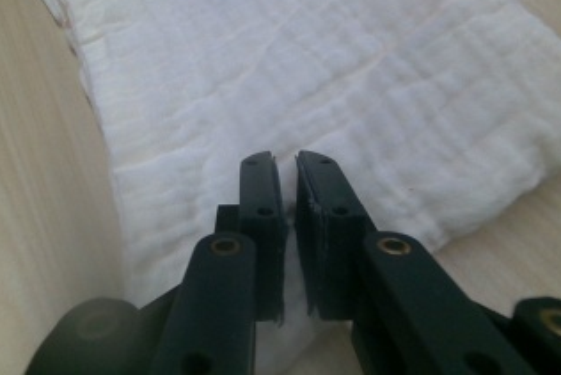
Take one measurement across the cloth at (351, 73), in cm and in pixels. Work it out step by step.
Real size ≈ 14.2 cm
Endpoints: (100, 122), (554, 35)
Size in pixels = √((554 − 100)² + (122 − 35)²) = 462 px
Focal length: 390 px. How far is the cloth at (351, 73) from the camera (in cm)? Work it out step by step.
Depth = focal length × real size ÷ size in pixels = 390 × 14.2 ÷ 462 = 12.0 cm
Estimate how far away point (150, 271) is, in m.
0.10
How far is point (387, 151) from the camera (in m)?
0.10
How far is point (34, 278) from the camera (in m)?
0.12
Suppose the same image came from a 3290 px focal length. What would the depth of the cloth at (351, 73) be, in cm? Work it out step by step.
Depth = focal length × real size ÷ size in pixels = 3290 × 14.2 ÷ 462 = 101.1 cm
